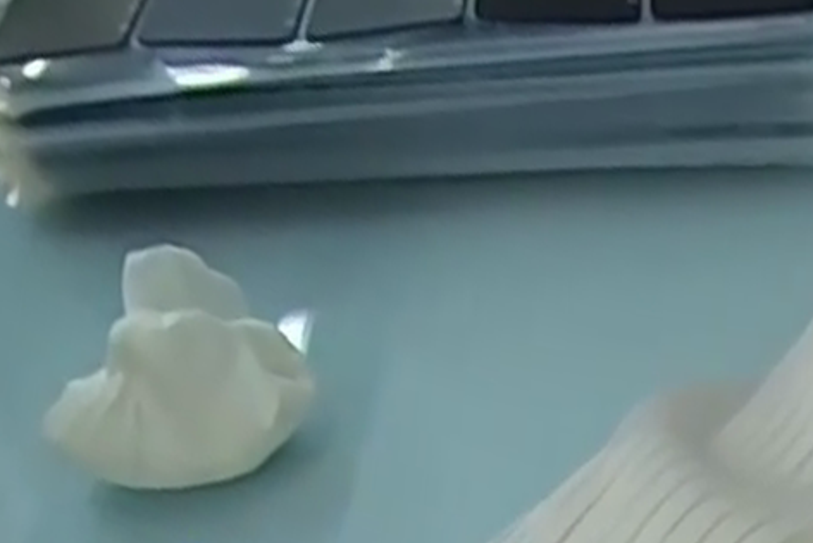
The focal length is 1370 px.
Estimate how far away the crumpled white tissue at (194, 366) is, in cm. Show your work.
Opposite edges: (229, 276), (122, 486)
True span ~ 6.1 cm
Span in the image = sqrt((229 - 122)**2 + (486 - 276)**2) = 236 px
Depth = focal length * true span / span in the image = 1370 * 6.1 / 236 = 35.4 cm
